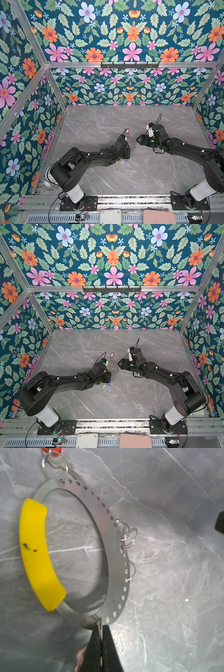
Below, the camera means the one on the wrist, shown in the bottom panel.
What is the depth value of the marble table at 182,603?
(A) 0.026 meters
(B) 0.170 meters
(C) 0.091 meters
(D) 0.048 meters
(B)

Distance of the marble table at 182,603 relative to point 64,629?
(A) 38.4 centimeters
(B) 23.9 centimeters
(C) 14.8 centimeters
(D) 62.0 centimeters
(C)

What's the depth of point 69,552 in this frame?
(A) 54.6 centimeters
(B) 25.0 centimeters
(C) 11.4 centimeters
(C)

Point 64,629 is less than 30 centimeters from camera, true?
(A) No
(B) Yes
(B)

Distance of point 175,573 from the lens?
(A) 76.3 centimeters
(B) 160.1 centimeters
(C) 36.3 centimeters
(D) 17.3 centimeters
(D)

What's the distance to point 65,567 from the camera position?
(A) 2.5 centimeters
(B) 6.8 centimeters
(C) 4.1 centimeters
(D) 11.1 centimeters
(D)

